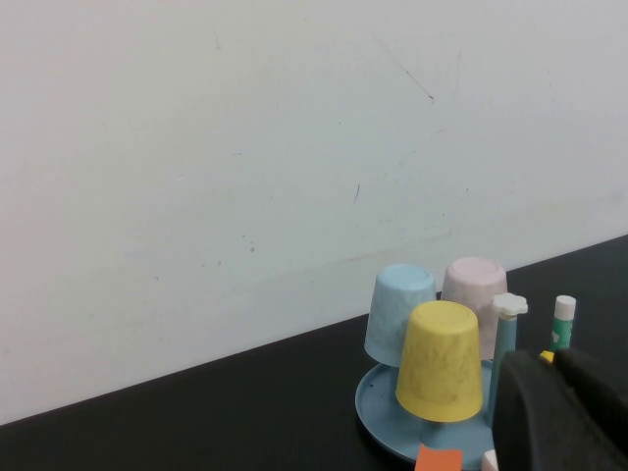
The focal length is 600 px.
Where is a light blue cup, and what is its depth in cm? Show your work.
Location: (404, 287)
Edges: (390, 365), (410, 265)
Apparent span = √((410 − 390)² + (365 − 265)²) = 102 px
True span ≈ 10.1 cm
Distance = focal length × true span / apparent span = 600 × 10.1 / 102 = 59.4 cm
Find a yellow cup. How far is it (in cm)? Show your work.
Location: (439, 385)
Edges: (439, 301), (439, 421)
Apparent span = 421 − 301 = 120 px
True span ≈ 9.2 cm
Distance = focal length × true span / apparent span = 600 × 9.2 / 120 = 46.0 cm
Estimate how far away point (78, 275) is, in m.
0.601
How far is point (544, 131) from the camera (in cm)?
86.3
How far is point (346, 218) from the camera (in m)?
0.743
